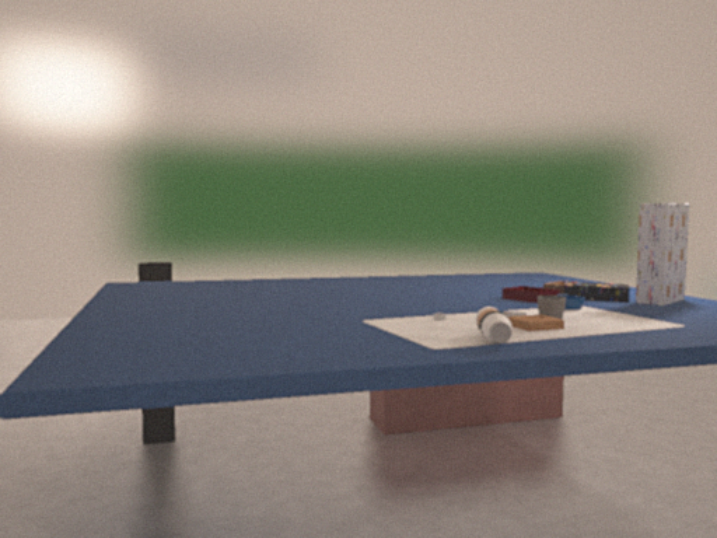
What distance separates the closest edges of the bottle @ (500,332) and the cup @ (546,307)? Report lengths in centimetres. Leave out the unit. 15.1
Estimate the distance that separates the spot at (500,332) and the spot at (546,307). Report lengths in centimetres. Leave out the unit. 25.2
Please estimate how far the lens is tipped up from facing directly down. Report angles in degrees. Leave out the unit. 85
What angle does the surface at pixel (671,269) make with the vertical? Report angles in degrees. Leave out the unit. 0
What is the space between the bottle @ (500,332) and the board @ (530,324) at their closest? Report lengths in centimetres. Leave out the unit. 5.3
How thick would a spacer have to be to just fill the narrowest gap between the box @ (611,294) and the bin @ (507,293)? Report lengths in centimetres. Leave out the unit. 2.5
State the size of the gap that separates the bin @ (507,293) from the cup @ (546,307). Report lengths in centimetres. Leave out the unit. 20.2
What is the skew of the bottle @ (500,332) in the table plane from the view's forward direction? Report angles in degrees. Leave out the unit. 2
